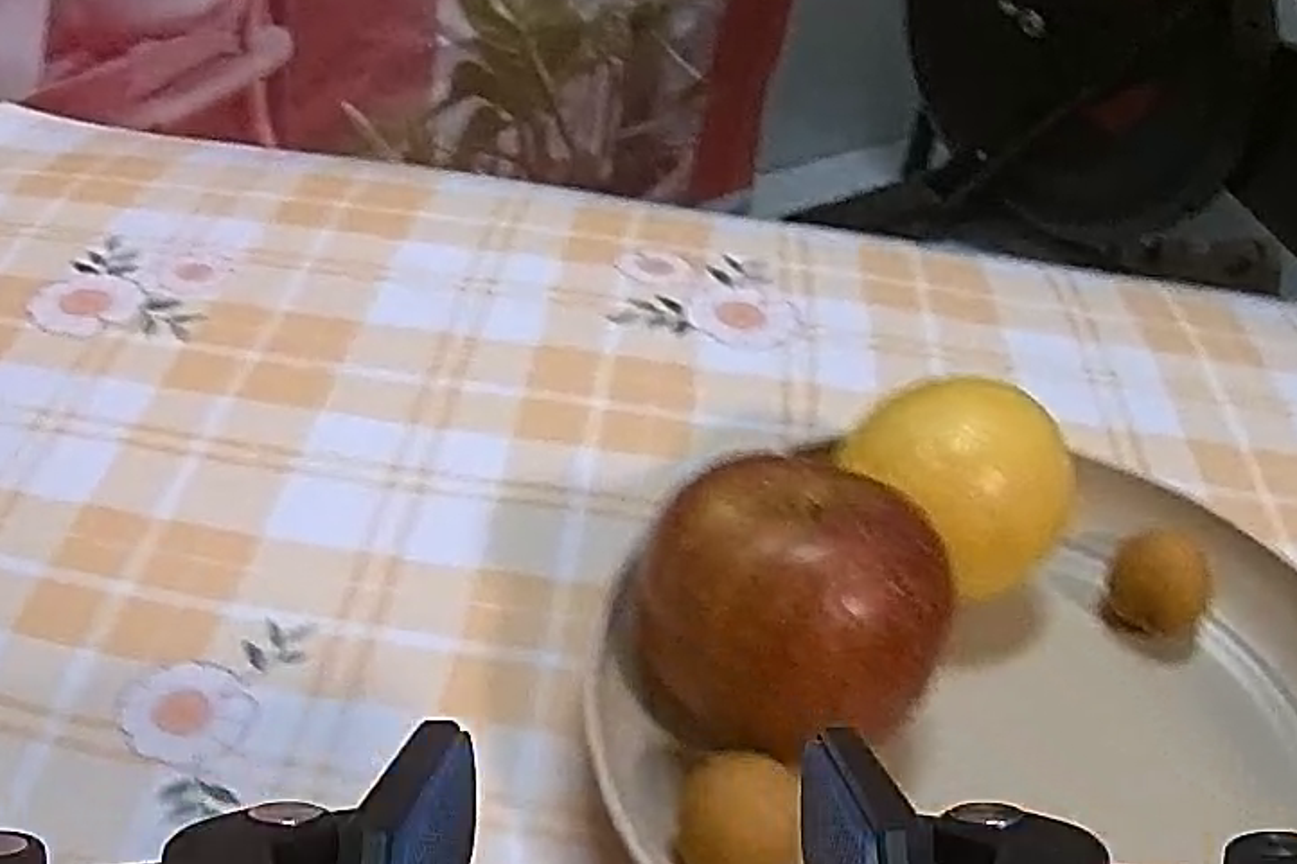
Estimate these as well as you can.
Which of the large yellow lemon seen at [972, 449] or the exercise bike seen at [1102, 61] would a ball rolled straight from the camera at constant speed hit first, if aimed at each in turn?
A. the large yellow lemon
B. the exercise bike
A
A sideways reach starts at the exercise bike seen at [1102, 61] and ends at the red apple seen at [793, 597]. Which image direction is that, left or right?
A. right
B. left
B
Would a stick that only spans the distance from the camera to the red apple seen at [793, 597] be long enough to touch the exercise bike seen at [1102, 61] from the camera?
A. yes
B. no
B
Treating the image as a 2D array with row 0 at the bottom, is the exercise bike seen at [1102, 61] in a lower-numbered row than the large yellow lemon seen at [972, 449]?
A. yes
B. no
B
